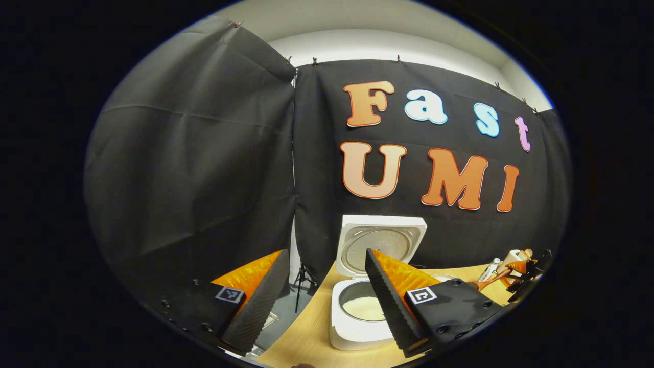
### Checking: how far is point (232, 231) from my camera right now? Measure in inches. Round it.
Its depth is about 20 inches.

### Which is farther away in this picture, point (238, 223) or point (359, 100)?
Point (359, 100) is the farther one.

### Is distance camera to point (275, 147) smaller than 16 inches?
No

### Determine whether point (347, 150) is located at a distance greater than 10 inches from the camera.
Yes

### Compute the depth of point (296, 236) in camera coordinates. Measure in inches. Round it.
Roughly 40 inches.

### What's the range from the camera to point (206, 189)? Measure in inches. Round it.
15 inches.

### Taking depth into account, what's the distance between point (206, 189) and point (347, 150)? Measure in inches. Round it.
approx 26 inches

